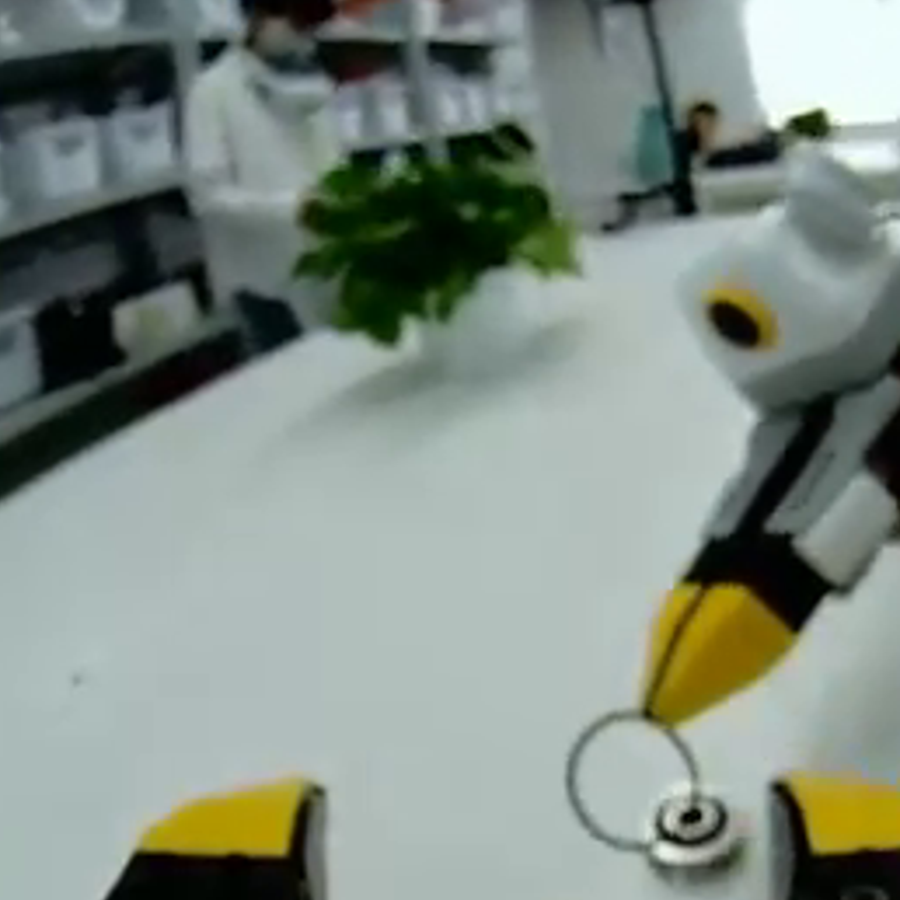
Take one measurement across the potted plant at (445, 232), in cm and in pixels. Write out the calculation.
True size ≈ 30.6 cm
Opposite edges: (331, 312), (529, 175)
Apparent size = √((529 - 331)² + (312 - 175)²) = 241 px
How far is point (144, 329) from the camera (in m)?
2.292
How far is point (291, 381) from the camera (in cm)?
112.4
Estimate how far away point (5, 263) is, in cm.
211.7
